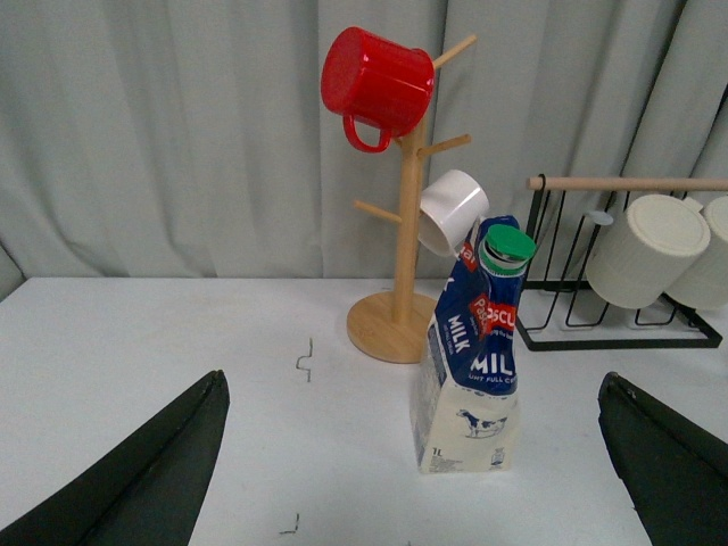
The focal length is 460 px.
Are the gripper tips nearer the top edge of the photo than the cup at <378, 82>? no
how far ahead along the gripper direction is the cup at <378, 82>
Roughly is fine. 0.30m
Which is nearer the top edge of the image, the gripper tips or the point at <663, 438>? the gripper tips
